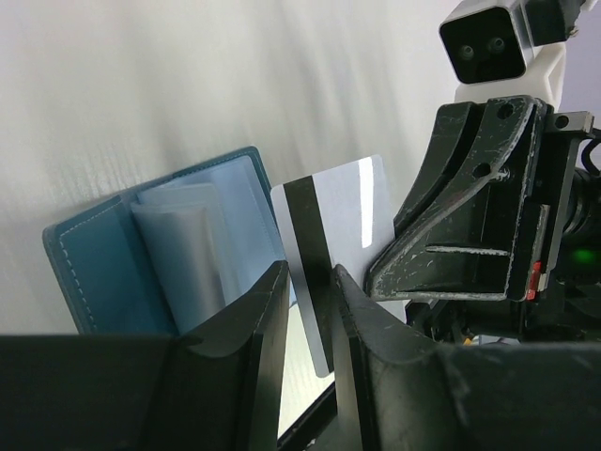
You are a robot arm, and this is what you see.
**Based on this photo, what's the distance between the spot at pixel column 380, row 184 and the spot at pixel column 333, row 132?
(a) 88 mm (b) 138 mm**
(b) 138 mm

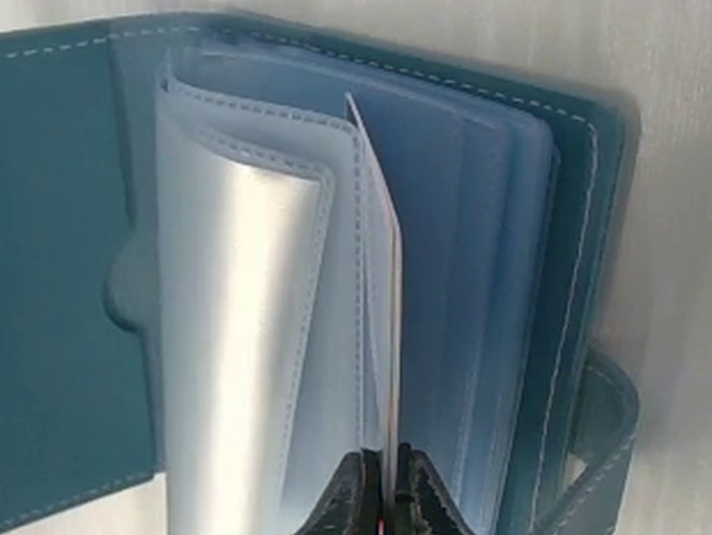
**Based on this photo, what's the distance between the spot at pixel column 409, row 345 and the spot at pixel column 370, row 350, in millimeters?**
7 mm

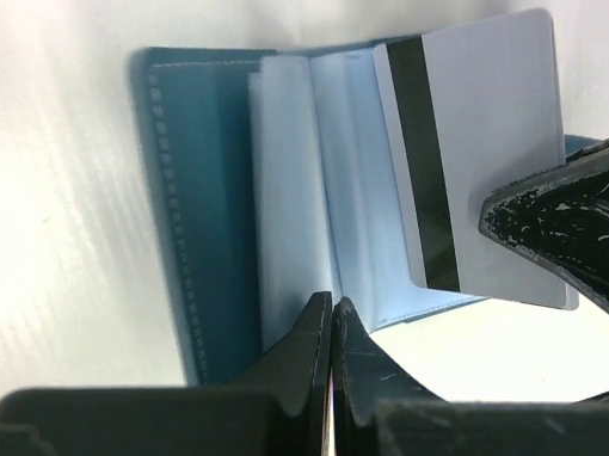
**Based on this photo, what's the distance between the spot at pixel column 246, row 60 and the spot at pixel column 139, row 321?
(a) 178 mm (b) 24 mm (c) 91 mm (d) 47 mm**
(c) 91 mm

